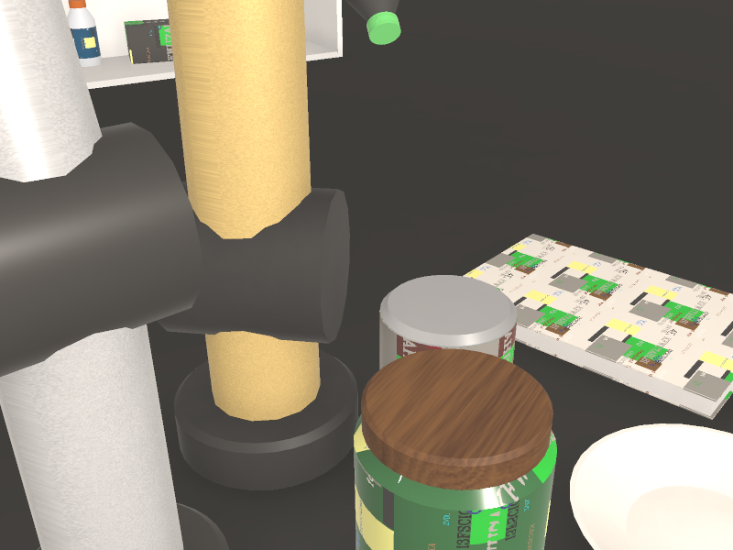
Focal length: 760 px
Q: Which of these is closer to the viewer: the jar at column 453, row 455 or the point at column 602, row 526? Answer in a sentence.
A: I'd say the jar at column 453, row 455.
Q: Which of these is closer to the viewer: the point at column 234, row 415 or the point at column 378, row 78? Answer in a sentence.
A: I'd say the point at column 234, row 415.
Q: Which of these is closer to the viewer: the point at column 710, row 199 or the point at column 443, row 545? Answer in a sentence.
A: I'd say the point at column 443, row 545.
